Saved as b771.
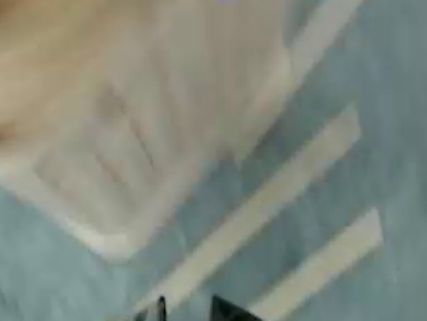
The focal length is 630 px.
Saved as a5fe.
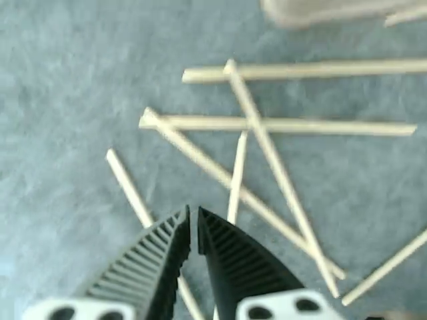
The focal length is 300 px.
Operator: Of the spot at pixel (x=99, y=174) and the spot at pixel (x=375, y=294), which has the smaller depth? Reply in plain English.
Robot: Of the spot at pixel (x=99, y=174) and the spot at pixel (x=375, y=294), nearest the camera position is the spot at pixel (x=99, y=174).
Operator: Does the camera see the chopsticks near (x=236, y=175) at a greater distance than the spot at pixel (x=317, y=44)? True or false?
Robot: true
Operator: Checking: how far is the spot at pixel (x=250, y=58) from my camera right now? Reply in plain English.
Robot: The spot at pixel (x=250, y=58) lies at roughly 7 inches from the camera.
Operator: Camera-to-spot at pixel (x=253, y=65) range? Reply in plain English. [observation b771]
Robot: The camera is separated from the spot at pixel (x=253, y=65) by 11 inches.
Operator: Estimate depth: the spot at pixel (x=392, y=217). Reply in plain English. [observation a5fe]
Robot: Measured from the camera, the spot at pixel (x=392, y=217) is 9 inches away.
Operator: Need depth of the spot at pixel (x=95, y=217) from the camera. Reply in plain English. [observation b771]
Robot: In camera coordinates, the spot at pixel (x=95, y=217) has a depth of 11 inches.
